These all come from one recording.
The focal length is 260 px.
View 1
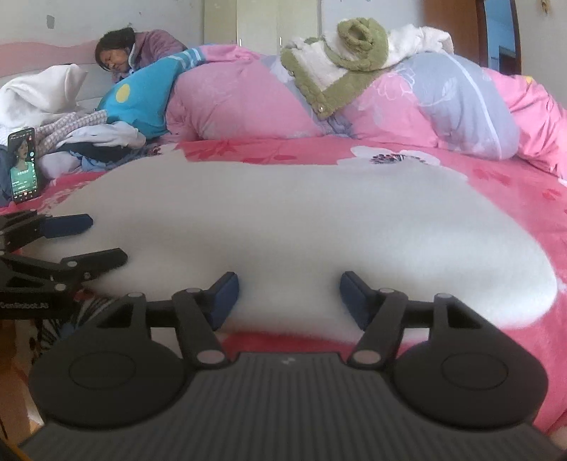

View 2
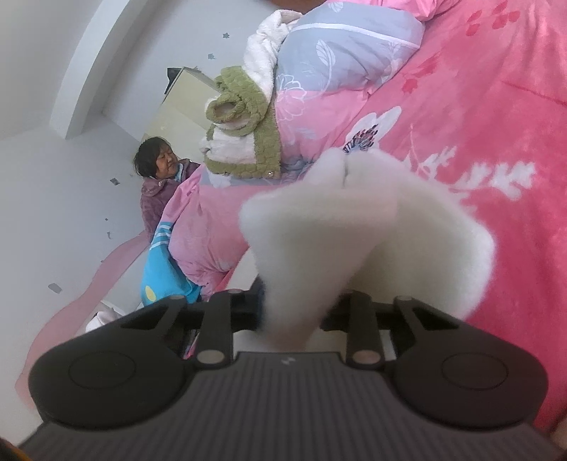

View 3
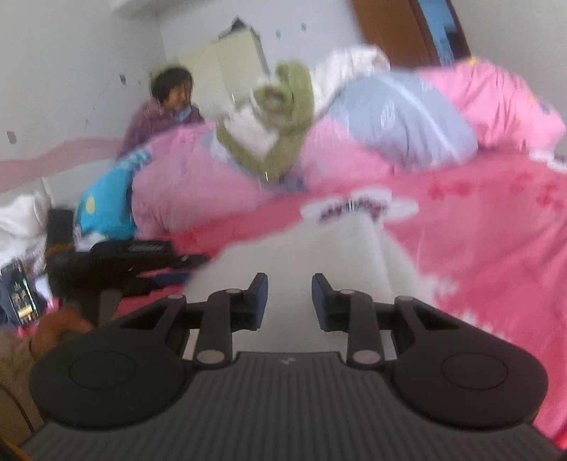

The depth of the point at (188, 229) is 26.4 inches.
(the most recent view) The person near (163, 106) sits 43.2 inches from the camera.
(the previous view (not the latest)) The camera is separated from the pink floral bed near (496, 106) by 6.1 inches.
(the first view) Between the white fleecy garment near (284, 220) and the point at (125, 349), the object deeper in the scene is the white fleecy garment near (284, 220).
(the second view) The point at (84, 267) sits 49.2 inches from the camera.
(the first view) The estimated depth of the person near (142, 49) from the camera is 34.9 inches.
